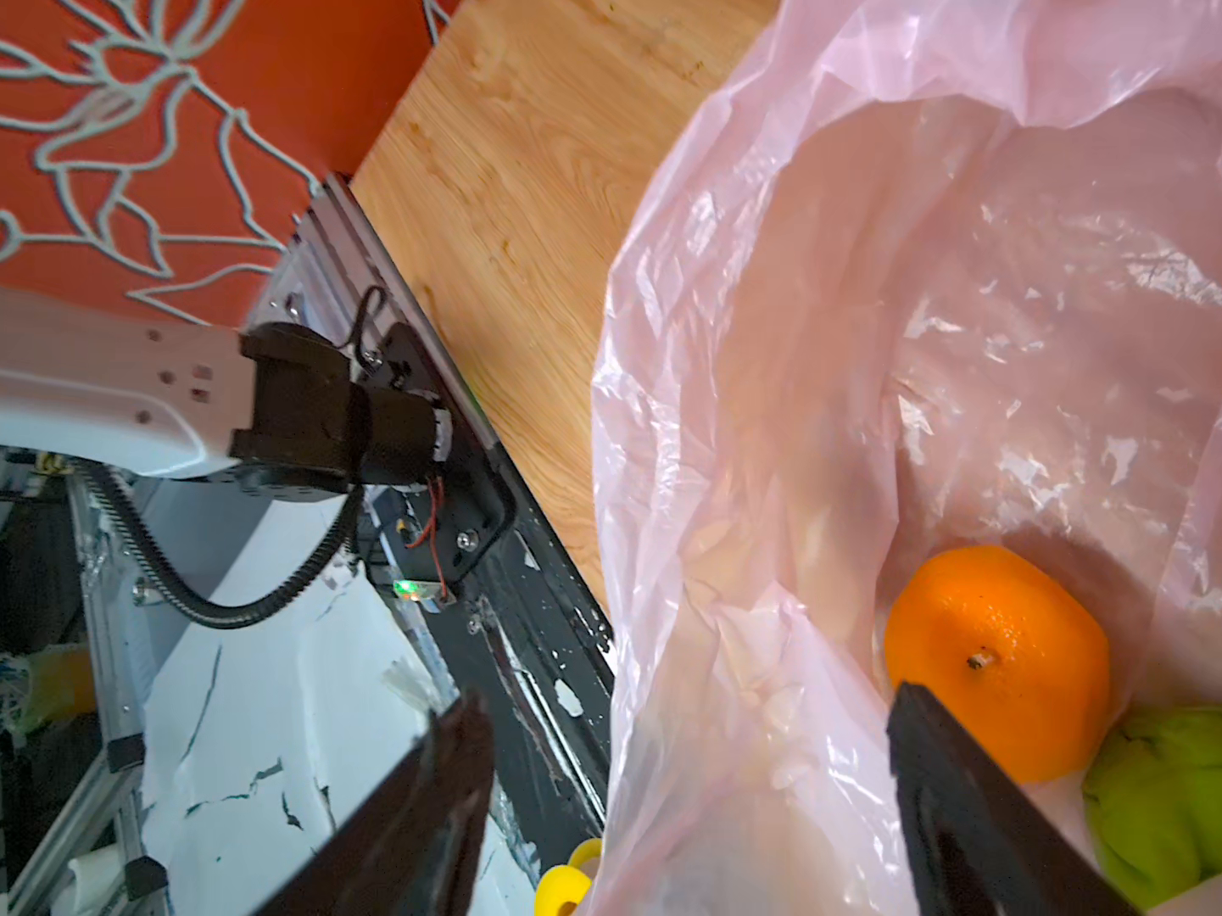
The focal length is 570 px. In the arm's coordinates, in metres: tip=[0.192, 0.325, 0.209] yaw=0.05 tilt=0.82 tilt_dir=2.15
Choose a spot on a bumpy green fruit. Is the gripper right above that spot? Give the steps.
Bumpy green fruit: at (1203, 798)
Where the gripper would land: (891, 611)
Offset right in the image ≈ 0.091 m
Offset up in the image ≈ -0.043 m
Image right, in the arm's axes = (cos(yaw), sin(yaw)) = (cos(0.05), sin(0.05)) = (0.999, 0.050)
Image up, in the arm's axes = (-sin(yaw), cos(yaw)) = (-0.050, 0.999)
Move = offset right * image right + offset up * image up = 0.091 * (0.999, 0.050) + (-0.043) * (-0.050, 0.999) = (0.093, -0.038) m
Goal = tip + move = (0.192, 0.325) + (0.093, -0.038) = (0.285, 0.287) m
Distance to move = sqrt(0.093^2 + (-0.038)^2) = 0.100 m
Lined up (within 0.02 m)? 0.100 >= 0.02, so no
